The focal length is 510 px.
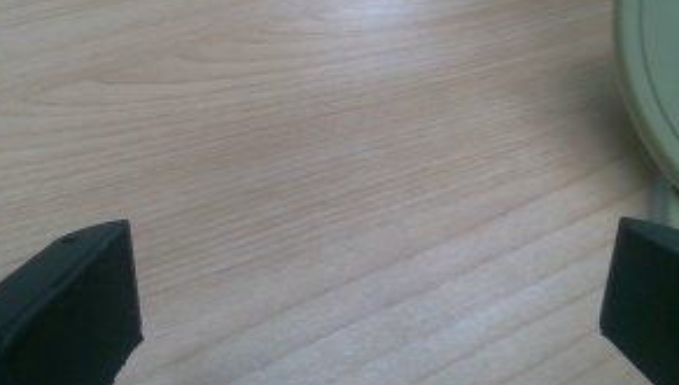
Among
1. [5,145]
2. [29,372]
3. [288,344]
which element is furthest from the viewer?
[5,145]

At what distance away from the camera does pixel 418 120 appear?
17.4cm

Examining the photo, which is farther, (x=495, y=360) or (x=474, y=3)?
(x=474, y=3)

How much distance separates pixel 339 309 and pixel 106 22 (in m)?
0.138

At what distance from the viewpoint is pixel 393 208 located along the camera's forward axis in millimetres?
154

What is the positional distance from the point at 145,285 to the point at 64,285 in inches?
2.71

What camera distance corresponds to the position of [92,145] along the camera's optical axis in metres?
0.156

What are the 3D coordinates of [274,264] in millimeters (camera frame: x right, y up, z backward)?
(-18, -20, -141)

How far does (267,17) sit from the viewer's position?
19.5cm

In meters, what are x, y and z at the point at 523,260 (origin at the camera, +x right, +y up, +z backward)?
(0.054, -0.020, -0.149)

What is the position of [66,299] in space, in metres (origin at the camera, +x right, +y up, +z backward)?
(-0.038, -0.015, -0.068)

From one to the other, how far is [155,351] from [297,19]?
132 mm

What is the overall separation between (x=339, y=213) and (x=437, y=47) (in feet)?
0.272

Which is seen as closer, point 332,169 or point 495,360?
point 495,360

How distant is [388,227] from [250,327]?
0.049m

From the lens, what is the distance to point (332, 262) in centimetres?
14.3

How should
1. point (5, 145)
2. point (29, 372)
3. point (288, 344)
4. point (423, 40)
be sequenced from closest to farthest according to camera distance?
point (29, 372) < point (288, 344) < point (5, 145) < point (423, 40)

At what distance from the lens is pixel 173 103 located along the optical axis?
0.550 ft

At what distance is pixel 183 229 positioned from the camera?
0.144 metres

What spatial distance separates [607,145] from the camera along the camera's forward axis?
0.579ft

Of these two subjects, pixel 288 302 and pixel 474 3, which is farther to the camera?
pixel 474 3

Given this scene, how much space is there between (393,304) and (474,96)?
3.35 inches

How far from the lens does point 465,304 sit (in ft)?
0.460
